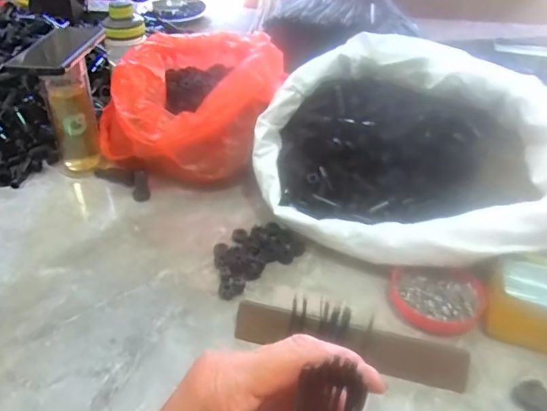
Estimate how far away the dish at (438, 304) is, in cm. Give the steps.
Opposite edges: (388, 299), (486, 299)
Actual size ≈ 10.2 cm
Size in the image = 486 - 388 = 98 px
Focal length ≈ 490 px
Distance from the camera = focal length × actual size / size in the image = 490 × 10.2 / 98 = 51.0 cm
